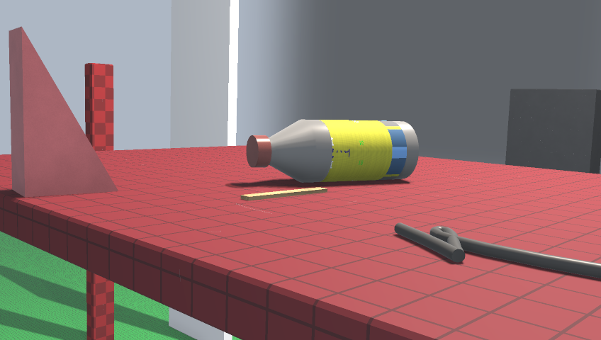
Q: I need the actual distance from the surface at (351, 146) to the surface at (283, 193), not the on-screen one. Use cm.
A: 10.9
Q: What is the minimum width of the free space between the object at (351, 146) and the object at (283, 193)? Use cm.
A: 3.1
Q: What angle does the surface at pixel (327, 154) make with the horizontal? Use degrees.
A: 88
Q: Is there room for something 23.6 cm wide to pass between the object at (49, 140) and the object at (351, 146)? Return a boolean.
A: false
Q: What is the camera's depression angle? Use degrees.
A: 6
